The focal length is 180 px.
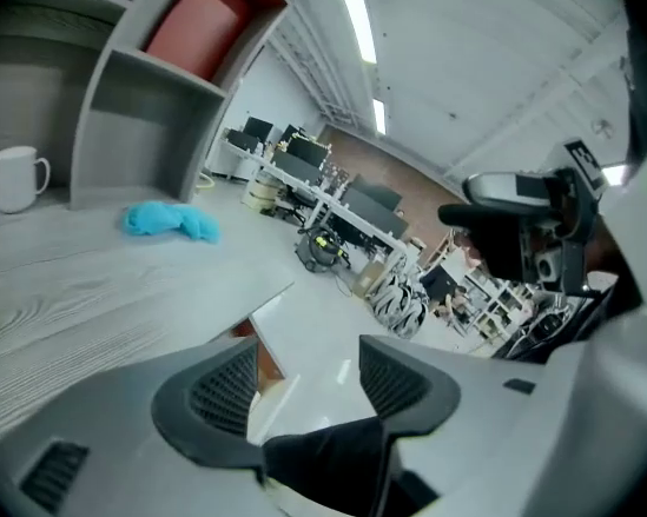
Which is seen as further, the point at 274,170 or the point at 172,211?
the point at 274,170

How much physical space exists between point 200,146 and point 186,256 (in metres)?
0.267

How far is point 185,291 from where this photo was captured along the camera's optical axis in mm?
201

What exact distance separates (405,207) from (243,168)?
4185 mm

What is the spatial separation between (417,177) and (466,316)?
4.102 metres

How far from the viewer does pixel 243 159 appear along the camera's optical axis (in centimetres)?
322.1

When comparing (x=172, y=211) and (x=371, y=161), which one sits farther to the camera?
(x=371, y=161)

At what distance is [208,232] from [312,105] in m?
5.095

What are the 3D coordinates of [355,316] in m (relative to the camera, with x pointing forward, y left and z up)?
(1.734, -0.318, -0.576)

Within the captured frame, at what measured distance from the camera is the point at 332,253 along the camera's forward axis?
192.0 cm

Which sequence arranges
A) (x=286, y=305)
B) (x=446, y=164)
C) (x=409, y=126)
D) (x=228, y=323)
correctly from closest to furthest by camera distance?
1. (x=228, y=323)
2. (x=286, y=305)
3. (x=409, y=126)
4. (x=446, y=164)

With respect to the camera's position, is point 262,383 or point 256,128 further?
point 256,128

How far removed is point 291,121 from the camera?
354.2 cm

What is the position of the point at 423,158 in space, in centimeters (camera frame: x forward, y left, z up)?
(398.3, -266.9, 260.0)

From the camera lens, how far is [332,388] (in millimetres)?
962

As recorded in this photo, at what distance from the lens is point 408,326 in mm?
1777

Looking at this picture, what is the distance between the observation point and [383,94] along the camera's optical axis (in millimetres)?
2414

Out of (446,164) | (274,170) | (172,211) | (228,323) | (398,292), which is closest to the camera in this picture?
(228,323)

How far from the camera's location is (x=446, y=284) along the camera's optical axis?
2280 mm

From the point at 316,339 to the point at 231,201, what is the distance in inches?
90.67

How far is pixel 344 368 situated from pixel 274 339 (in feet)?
1.726

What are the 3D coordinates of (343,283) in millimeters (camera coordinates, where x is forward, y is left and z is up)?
(2197, -248, -307)

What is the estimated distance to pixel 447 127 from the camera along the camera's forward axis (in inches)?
90.88
